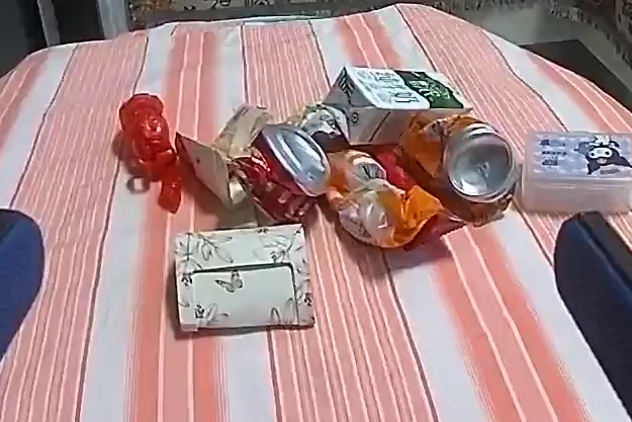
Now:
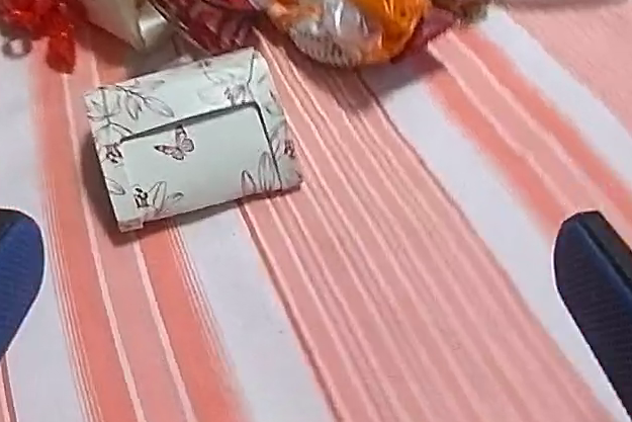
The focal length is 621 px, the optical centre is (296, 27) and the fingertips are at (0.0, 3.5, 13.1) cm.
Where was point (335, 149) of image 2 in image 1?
[346, 304]
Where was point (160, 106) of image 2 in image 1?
[224, 254]
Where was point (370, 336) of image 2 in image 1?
out of view
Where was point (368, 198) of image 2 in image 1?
[357, 343]
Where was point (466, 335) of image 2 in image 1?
out of view
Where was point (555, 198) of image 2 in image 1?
[499, 370]
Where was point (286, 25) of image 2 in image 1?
[337, 207]
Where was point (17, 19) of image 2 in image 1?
[141, 165]
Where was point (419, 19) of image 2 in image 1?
[428, 220]
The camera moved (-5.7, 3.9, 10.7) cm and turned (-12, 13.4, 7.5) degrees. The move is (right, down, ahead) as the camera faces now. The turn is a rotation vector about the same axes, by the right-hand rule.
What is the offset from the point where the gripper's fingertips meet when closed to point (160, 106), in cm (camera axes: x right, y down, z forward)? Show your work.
Match in image 1: (224, 254)
Lens distortion: small
Without the rotation = (224, 254) rotated by (12, -13.4, -7.5) degrees = (101, 139)
Parallax in x = 101 - 160 = -59 px
Pixels from centre = 101 - 296 = -195 px
Depth = (focal length · move right - pixels from centre · move ahead) / parallax = (621 · (-5.7) - (-195) · 10.7) / (-59) = (-3539.7 - (-2086.5)) / (-59) = -1453.2 / (-59) = 24.6 cm
Right of the camera = (x - centre x) · depth / focal length = (160 - 296) · 24.6 / 621 = -5.4 cm
Down from the camera = (y - centre y) · depth / focal length = (106 - 27) · 24.6 / 621 = 3.1 cm
From the fingertips = (right, down, depth) - fingertips = (-5.4, 3.1, 24.6) - (0.0, 3.5, 13.1) = (-5.4, -0.4, 11.5) cm
Is that point where the fingertips would close? no
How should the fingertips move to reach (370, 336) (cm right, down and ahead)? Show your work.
Match in image 1: out of view, so can't triangulate
Depth by eye ≈ 20.8 cm
Right of the camera ≈ 2.7 cm
Down from the camera ≈ 11.4 cm
From the fingertips = (right, down, depth) - fingertips = (2.7, 11.4, 20.8) - (0.0, 3.5, 13.1) = (2.7, 7.9, 7.7) cm
Is that point where the fingertips would close? no
